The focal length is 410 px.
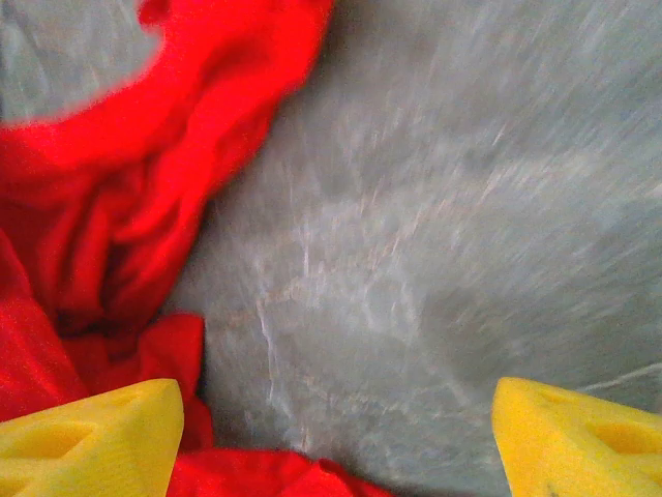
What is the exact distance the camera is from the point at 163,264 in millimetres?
198

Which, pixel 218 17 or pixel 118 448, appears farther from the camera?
pixel 218 17

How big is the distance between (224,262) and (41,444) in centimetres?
12.2

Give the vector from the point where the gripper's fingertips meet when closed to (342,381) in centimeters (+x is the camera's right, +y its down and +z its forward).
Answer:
(0.2, 1.6, 5.7)

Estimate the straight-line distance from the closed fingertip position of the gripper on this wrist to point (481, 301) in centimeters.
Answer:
5.4

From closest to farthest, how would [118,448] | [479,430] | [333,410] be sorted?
[118,448], [479,430], [333,410]

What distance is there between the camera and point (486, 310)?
12.0 cm

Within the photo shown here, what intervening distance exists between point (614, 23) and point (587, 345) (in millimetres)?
82

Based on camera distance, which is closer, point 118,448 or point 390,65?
point 118,448

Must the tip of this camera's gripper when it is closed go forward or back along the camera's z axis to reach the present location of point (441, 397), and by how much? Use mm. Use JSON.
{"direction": "forward", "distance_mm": 35}

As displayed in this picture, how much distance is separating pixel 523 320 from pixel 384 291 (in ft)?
0.15

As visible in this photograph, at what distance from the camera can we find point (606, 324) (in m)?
0.10

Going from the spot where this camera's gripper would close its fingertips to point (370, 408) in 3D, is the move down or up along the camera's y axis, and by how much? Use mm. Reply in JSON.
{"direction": "down", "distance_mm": 23}

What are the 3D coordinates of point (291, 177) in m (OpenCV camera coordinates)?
(-0.018, -0.027, 0.164)

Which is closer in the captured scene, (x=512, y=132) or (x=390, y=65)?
(x=512, y=132)

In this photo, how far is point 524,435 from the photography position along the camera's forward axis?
79mm

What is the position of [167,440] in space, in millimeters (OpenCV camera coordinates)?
(-36, 42, 86)

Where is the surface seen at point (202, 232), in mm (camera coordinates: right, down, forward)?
(-65, -6, 199)

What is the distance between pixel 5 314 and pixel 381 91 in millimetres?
164

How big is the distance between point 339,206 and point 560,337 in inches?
3.25

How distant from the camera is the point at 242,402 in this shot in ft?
0.60

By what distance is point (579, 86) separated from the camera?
0.345ft

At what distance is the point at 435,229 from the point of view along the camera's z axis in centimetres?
12.9

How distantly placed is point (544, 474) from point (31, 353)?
173mm

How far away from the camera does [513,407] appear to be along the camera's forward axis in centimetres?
8.3

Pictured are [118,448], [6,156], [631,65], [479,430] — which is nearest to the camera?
[118,448]

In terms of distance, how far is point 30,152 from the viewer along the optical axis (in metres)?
0.18
